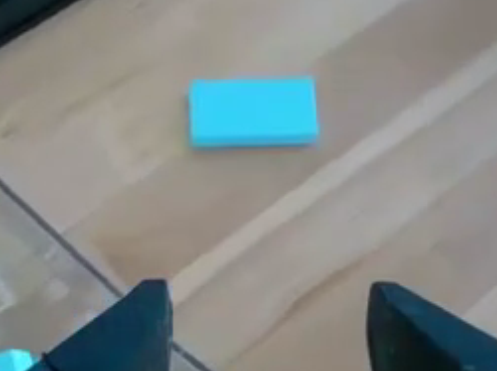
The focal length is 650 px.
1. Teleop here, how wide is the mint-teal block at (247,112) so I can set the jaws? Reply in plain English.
The mint-teal block at (247,112) is roughly 3.3 cm across.
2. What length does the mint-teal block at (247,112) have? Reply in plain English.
Along its longest axis, the mint-teal block at (247,112) measures 6.2 cm.
